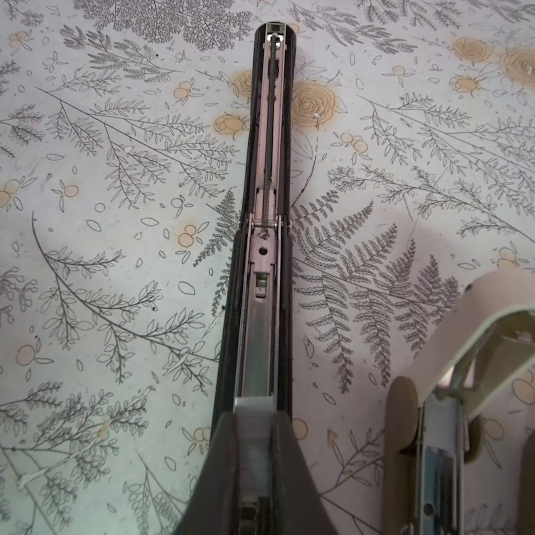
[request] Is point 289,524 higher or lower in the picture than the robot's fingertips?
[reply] Lower
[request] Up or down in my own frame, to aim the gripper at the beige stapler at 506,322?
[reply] Up
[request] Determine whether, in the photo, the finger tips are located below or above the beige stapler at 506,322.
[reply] Below
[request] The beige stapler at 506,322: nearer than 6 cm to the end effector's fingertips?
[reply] No
